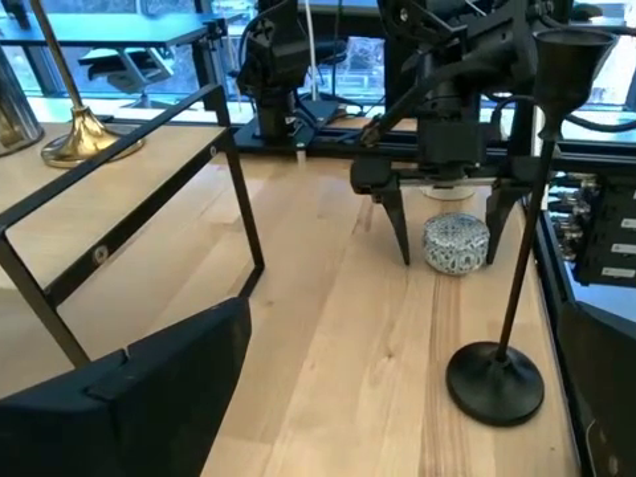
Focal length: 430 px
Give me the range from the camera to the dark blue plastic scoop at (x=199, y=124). The camera can't see the dark blue plastic scoop from here.
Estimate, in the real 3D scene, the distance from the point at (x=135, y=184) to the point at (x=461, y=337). 0.266 m
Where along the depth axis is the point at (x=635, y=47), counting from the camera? 2.643 m
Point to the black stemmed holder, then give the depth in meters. (x=506, y=358), 0.287 m
